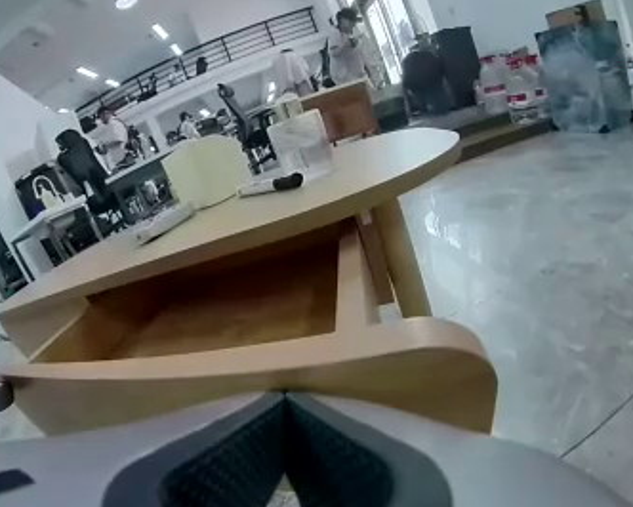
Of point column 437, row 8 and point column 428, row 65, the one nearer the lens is point column 428, row 65.
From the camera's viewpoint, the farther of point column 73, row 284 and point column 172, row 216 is point column 172, row 216.
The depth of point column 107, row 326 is 318mm.
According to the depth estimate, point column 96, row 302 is 312mm from the camera.
